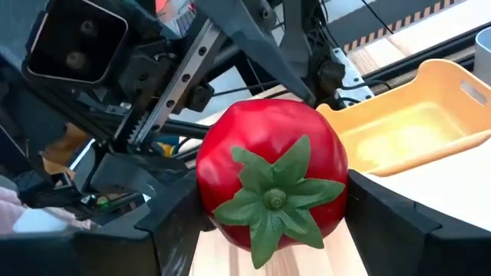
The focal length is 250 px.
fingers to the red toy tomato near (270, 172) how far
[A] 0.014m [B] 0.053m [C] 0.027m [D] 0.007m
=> [C] 0.027m
